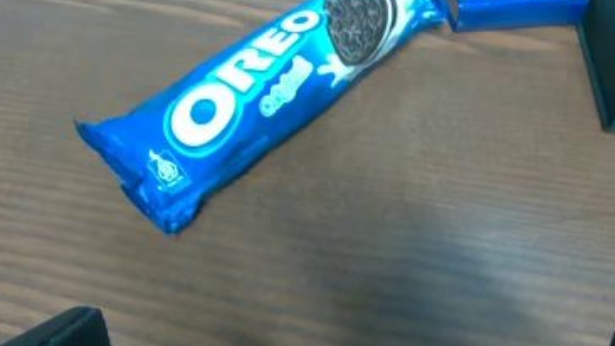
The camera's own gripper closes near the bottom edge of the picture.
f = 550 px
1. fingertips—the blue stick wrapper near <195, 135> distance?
Approximately 141 mm
